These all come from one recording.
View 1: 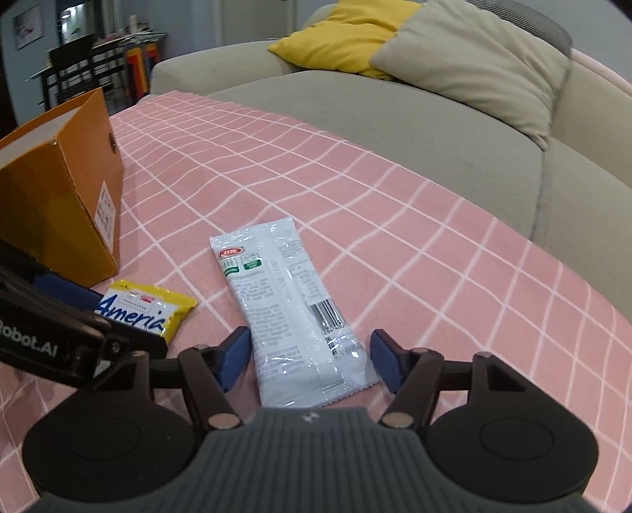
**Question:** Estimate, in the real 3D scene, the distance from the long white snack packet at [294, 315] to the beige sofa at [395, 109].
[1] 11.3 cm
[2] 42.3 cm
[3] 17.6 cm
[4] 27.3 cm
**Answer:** 2

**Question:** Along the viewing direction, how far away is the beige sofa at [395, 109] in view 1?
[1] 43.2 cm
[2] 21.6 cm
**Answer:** 1

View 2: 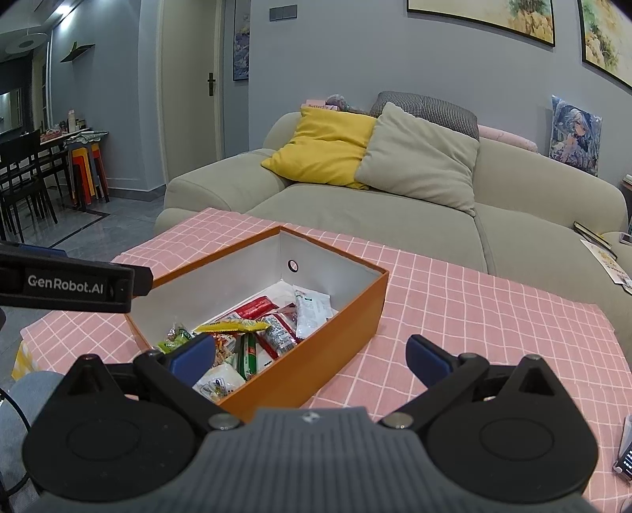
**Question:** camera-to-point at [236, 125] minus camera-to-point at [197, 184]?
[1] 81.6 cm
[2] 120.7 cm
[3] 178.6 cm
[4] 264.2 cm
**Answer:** 3

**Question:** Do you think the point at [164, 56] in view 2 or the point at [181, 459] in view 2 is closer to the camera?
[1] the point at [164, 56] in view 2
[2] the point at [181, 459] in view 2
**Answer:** 2

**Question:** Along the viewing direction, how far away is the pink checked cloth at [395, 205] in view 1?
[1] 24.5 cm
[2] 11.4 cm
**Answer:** 1

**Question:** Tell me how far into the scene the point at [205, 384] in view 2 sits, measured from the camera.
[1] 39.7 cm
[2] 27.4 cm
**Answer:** 2

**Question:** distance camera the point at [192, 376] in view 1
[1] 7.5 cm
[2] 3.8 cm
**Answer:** 1

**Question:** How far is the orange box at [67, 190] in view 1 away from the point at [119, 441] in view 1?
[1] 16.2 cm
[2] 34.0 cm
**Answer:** 1

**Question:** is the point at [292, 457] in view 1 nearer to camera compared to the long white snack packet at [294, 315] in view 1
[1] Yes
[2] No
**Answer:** 1

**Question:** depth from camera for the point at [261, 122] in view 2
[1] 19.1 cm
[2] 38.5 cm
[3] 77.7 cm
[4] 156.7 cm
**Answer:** 4

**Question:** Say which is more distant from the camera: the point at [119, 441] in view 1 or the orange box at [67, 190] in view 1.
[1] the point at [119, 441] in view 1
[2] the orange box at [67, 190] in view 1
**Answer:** 2

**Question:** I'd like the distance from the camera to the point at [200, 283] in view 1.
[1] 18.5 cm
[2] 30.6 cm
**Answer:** 1

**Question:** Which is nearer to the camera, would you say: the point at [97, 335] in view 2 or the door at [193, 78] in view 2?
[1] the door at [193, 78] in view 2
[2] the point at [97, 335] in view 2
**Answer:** 2

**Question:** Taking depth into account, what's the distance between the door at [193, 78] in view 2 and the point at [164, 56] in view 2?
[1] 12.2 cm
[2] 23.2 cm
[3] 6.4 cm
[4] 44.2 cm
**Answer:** 4

